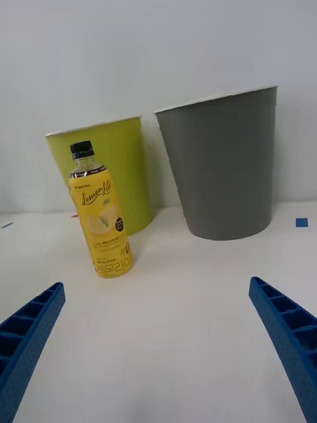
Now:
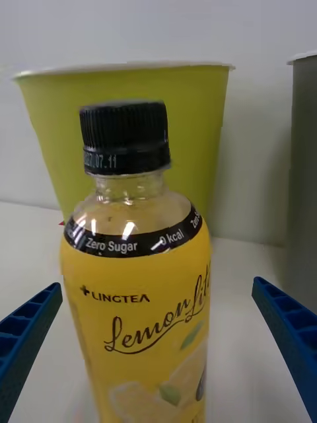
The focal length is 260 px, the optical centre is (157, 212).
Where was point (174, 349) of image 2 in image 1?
[101, 203]
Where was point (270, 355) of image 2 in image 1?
[171, 243]
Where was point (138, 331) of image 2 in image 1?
[89, 196]
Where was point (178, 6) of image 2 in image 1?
[117, 88]
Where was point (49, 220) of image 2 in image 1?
[64, 217]
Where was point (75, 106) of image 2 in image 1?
[70, 144]
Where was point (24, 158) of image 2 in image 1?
[44, 180]
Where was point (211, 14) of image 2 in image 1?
[133, 90]
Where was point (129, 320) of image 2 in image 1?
[86, 192]
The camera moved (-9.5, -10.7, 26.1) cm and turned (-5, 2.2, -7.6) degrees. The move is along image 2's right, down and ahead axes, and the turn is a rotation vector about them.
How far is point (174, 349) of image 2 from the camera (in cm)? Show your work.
Same point in image 1: (101, 203)
Lens distortion: small
Without the rotation = (101, 203) rotated by (5, -2.2, 7.6) degrees = (93, 172)
Parallax in y = 172 - 349 = -177 px
Pixels from centre = 172 - 212 = -40 px
Depth = (focal length × move down - pixels from centre × move ahead) / parallax = (260 × (-10.7) - (-40) × 26.1) / (-177) = (-2782 - (-1044)) / (-177) = -1738 / (-177) = 9.8 cm
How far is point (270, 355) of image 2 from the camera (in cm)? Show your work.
Same point in image 1: (171, 243)
Lens distortion: small
Without the rotation = (171, 243) rotated by (5, -2.2, 7.6) degrees = (158, 221)
Parallax in y = 221 - 355 = -134 px
Pixels from centre = 221 - 212 = 9 px
Depth = (focal length × move down - pixels from centre × move ahead) / parallax = (260 × (-10.7) - 9 × 26.1) / (-134) = (-2782 - 234.9) / (-134) = -3016.9 / (-134) = 22.5 cm
